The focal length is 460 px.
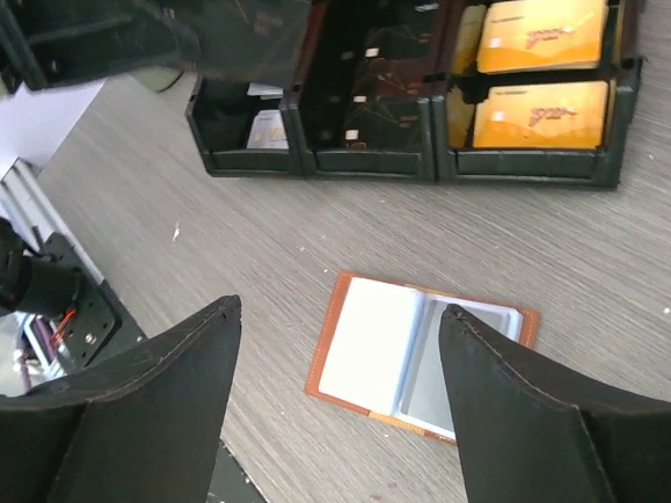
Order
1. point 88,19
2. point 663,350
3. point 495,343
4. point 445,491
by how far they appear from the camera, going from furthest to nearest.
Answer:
point 445,491
point 663,350
point 88,19
point 495,343

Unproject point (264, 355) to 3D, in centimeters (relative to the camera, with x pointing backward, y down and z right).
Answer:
(-40.0, 9.1, -6.2)

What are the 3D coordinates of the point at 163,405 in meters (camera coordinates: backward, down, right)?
(-0.089, 0.030, -0.033)

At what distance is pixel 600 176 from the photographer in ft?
0.932

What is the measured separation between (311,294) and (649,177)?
268 mm

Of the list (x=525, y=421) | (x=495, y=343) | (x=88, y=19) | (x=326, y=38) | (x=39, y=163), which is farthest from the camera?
(x=39, y=163)

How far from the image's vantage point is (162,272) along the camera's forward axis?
49.1 centimetres

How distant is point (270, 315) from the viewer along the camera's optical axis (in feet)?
1.344

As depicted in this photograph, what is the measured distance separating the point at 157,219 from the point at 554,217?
413mm

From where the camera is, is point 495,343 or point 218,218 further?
point 218,218

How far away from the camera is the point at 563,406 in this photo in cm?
6.5

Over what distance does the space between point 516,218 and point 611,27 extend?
0.513ft

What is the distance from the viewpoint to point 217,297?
44.5cm

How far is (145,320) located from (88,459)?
0.451 metres

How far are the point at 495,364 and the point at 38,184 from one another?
2.453ft

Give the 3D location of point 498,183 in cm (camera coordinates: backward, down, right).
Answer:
(-34.8, -5.2, 12.6)

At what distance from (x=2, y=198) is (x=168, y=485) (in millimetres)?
781

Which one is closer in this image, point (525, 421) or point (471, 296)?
point (525, 421)

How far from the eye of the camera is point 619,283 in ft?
0.957

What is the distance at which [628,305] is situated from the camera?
0.285m

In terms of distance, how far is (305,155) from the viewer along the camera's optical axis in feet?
1.267

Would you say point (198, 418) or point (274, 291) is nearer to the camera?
point (198, 418)

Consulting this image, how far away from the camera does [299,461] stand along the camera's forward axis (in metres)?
0.355
